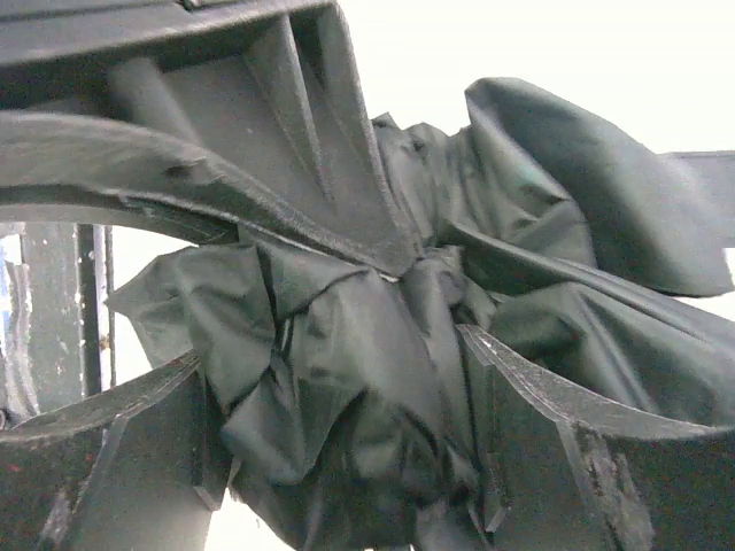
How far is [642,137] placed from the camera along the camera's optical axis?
146 millimetres

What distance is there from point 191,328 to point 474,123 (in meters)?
0.100

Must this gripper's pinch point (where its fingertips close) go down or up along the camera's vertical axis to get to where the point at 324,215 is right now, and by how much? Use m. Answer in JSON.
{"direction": "up", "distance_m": 0.036}

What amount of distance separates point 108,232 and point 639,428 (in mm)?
250

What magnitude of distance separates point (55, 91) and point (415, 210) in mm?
97

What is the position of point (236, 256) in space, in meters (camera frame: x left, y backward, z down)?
(0.031, -0.103, -0.005)

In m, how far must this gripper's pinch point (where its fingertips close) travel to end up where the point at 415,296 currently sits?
0.033

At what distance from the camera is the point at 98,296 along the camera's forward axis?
248mm

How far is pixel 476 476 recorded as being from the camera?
0.117 meters

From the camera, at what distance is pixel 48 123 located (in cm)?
5.9

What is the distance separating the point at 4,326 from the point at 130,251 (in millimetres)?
117

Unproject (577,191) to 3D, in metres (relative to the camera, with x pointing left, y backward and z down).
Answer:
(-0.060, -0.130, -0.025)

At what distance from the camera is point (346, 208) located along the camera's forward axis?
127 millimetres

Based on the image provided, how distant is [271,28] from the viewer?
0.329 ft

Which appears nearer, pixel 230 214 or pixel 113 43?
pixel 113 43

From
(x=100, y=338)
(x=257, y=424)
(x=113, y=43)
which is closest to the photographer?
(x=113, y=43)

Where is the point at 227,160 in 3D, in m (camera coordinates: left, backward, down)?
(0.032, -0.099, -0.026)

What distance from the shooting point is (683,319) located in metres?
0.118

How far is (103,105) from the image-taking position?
0.261 ft

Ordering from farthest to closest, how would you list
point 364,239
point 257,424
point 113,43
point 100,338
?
point 100,338 → point 364,239 → point 257,424 → point 113,43

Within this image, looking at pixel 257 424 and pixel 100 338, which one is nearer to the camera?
pixel 257 424

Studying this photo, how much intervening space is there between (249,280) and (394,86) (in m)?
0.106

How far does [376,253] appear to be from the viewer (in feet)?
0.410

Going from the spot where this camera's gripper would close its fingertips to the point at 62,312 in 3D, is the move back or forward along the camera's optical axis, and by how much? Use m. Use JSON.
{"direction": "forward", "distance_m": 0.107}

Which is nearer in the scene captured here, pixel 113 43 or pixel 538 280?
pixel 113 43

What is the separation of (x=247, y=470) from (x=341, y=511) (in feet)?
0.081

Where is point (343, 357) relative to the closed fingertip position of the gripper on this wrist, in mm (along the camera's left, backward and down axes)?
(0, 46, -2)
